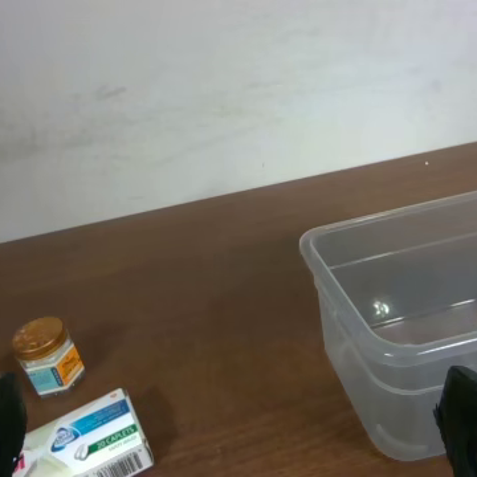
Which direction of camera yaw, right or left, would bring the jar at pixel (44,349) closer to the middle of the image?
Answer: left
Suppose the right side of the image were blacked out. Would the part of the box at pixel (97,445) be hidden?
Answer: no
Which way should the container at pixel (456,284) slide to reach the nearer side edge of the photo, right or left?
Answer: right
